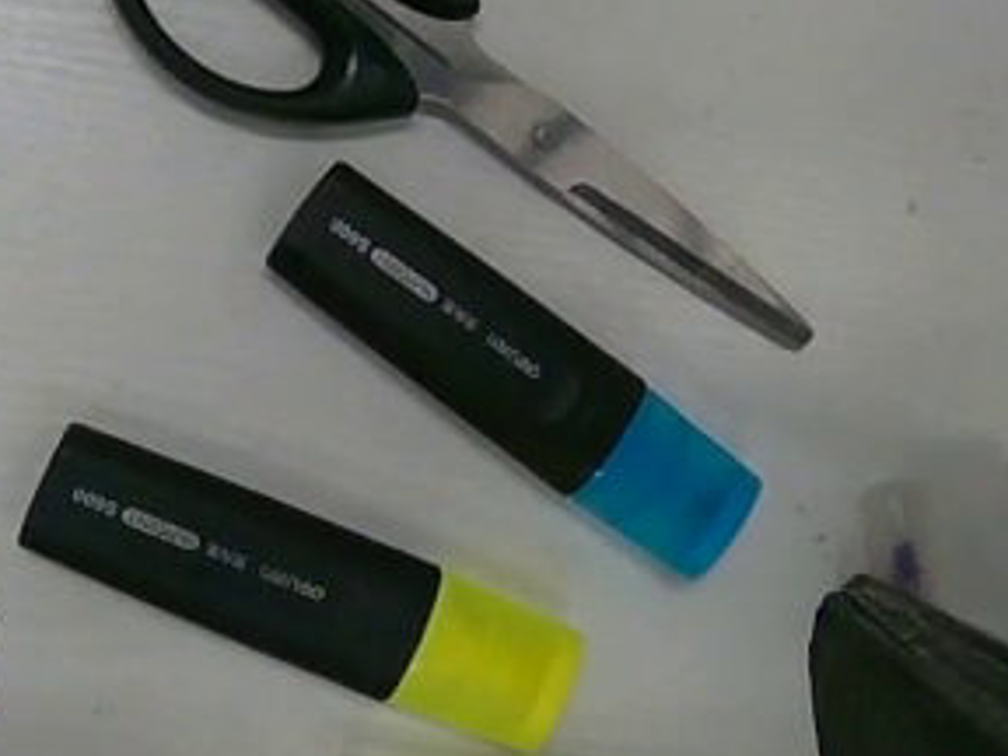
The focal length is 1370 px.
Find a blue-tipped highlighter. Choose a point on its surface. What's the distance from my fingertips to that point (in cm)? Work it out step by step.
Where the fingertips would meet: at (390, 611), depth ≈ 14.9 cm
Blue-tipped highlighter: at (390, 278), depth ≈ 24.8 cm
Ahead = object depth - fingertip depth = 24.8 - 14.9 = 9.9 cm
Right of the fingertips ≈ -0.4 cm
Down from the fingertips ≈ -4.9 cm
Distance = √(ahead² + right² + down²) = √(9.9² + (-0.4)² + (-4.9)²) = 11.1 cm
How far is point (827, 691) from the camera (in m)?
0.14
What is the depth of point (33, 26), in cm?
23.9
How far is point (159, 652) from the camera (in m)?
0.25
